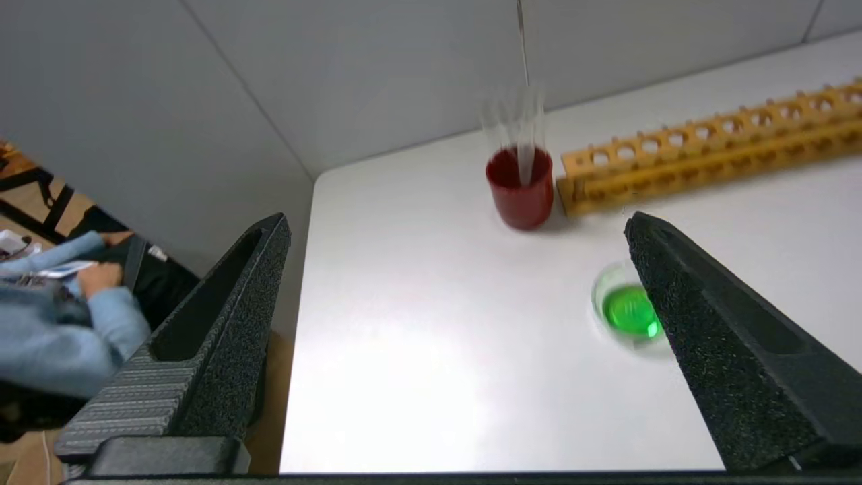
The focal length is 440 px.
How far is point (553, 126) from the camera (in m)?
0.680
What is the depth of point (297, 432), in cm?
52.2
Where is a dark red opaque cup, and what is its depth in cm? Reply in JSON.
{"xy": [522, 203], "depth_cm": 53.0}
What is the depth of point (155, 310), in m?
1.065
